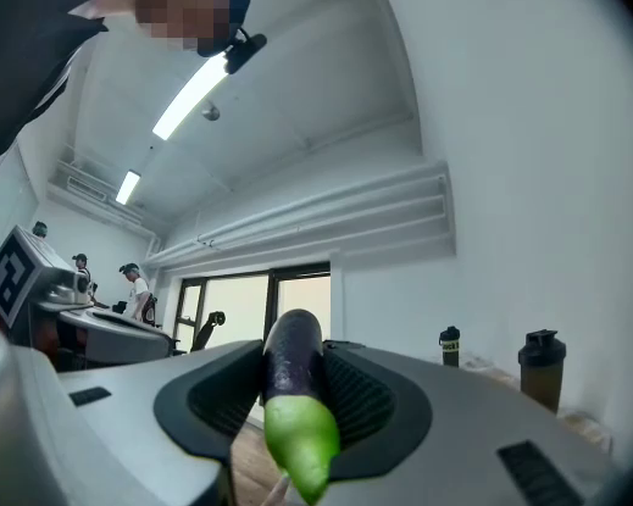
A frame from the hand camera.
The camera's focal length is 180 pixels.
Of the point at 210,204 and the point at 376,327, which is a longer way from the camera?
(1) the point at 210,204
(2) the point at 376,327
-> 1
Find how much deeper the point at 211,223 is than the point at 332,159 in this image.
(1) 1.32 m
(2) 0.75 m
-> 2
Would you say the point at 436,192 lies more than 0.6 m from where the camera is?
(1) Yes
(2) No
-> 1
The point at 436,192 to the point at 348,233, how far?
(1) 0.40 m
(2) 0.84 m
-> 2
Not the pixel distance, the real one: how far is the point at 211,223 from the point at 210,204?
(1) 0.23 m
(2) 0.54 m
(3) 0.36 m
-> 2
The point at 348,233 vs the point at 300,271: is the first one nearer the camera?
(1) No
(2) Yes
-> 2
